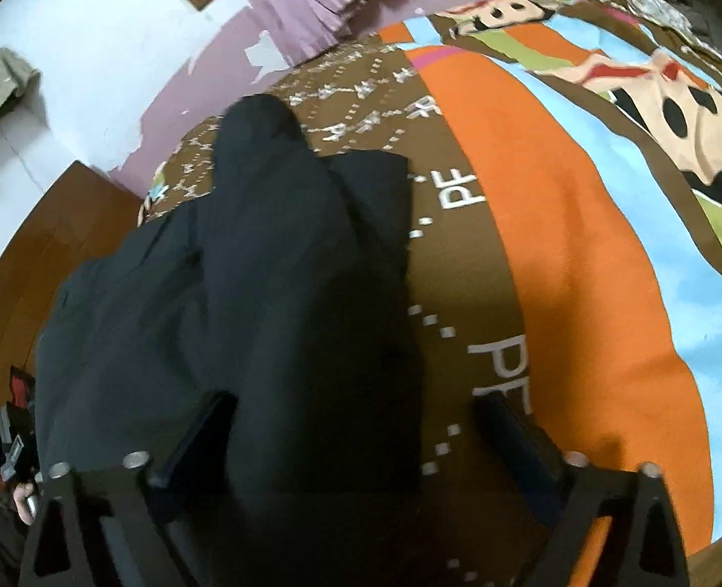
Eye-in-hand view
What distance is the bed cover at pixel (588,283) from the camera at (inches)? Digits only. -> 4.1
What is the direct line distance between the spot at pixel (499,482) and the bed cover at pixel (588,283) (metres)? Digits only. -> 0.086
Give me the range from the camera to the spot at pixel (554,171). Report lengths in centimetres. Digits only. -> 13.6
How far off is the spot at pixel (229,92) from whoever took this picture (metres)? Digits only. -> 0.891
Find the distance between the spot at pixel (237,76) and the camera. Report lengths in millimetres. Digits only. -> 846
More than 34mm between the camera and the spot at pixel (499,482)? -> yep
